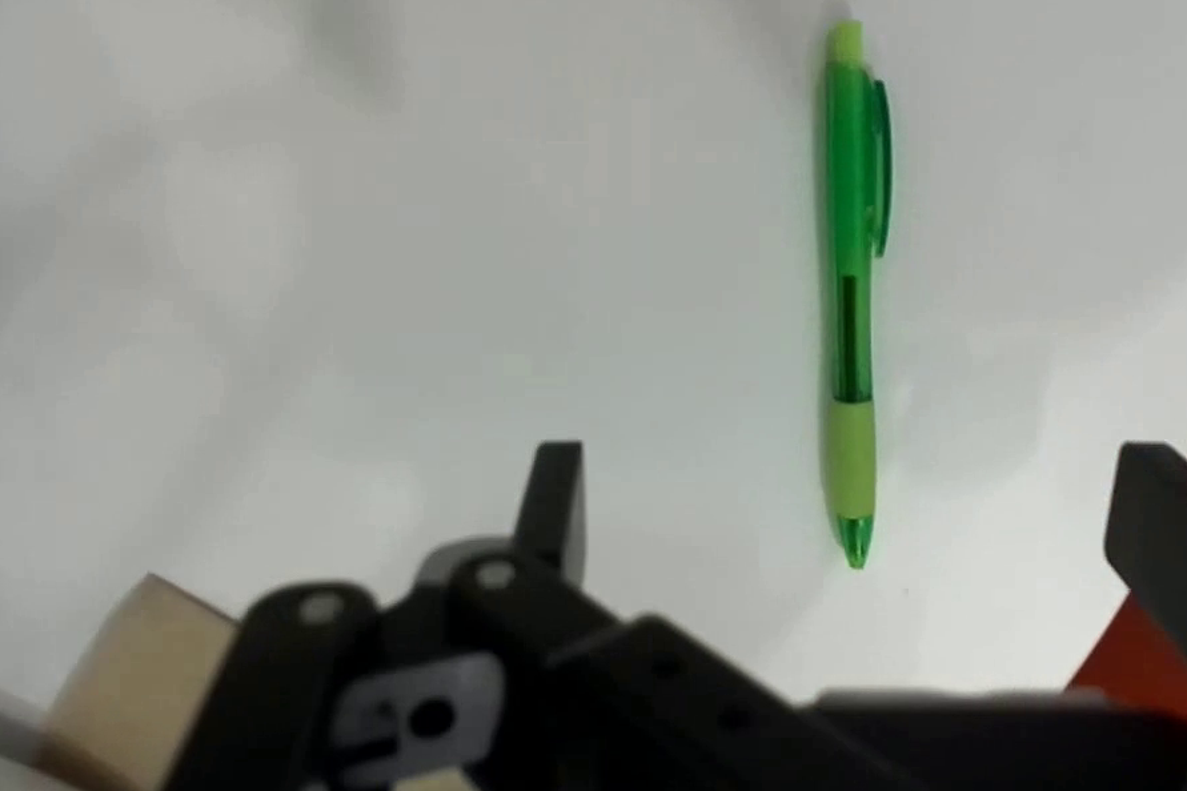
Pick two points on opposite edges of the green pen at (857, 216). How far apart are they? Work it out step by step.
Physical size ≈ 14.2 cm
Opposite edges: (856, 567), (858, 23)
Size in pixels = √((858 - 856)² + (567 - 23)²) = 544 px
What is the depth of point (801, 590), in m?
0.28
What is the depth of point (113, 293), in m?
0.24
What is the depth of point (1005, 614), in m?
0.28
